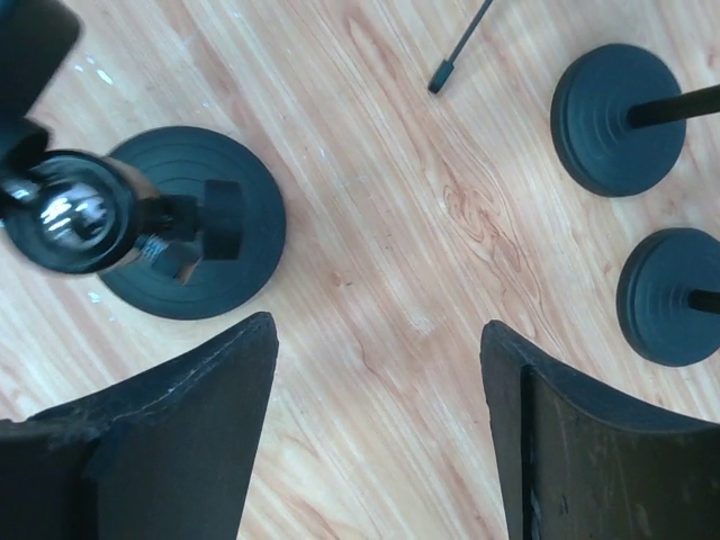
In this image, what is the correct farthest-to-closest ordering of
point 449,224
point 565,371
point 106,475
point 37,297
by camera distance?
point 449,224 > point 37,297 > point 565,371 > point 106,475

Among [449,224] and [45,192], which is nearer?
[45,192]

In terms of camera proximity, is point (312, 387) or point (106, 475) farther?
point (312, 387)

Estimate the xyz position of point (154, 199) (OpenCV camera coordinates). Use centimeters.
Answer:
(-4.8, -1.7, 11.7)

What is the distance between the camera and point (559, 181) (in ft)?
1.137

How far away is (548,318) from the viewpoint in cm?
35.3

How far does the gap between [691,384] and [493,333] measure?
36.4 centimetres

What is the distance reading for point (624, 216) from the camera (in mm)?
361

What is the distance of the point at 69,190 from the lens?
103 millimetres

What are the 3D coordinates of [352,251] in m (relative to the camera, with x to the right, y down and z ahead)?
(-0.004, -0.012, 0.319)

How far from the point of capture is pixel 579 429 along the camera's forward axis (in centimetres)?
6.7

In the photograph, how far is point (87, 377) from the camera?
291 mm

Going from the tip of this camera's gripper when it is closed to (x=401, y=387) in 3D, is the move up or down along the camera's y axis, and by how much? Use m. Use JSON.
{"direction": "down", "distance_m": 0.064}

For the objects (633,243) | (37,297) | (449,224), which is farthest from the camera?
(633,243)

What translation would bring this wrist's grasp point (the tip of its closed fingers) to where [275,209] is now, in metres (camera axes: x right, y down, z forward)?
(-0.056, -0.054, 0.149)

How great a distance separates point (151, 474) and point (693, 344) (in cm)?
41.7

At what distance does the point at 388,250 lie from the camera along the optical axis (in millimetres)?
323

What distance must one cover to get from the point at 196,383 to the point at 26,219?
4.8 centimetres

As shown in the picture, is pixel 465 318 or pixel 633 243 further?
pixel 633 243

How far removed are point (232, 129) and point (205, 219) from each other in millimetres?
187

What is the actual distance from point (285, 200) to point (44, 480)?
10.26 inches

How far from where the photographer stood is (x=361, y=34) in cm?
31.0

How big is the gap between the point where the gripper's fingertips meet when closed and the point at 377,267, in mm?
174

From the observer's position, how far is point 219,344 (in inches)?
4.63

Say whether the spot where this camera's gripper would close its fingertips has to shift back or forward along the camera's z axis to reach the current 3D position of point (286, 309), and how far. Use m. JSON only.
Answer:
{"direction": "forward", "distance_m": 0.163}

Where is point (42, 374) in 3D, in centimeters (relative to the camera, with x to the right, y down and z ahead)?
(-18.0, 5.9, 28.7)

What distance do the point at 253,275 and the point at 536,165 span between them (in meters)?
0.212
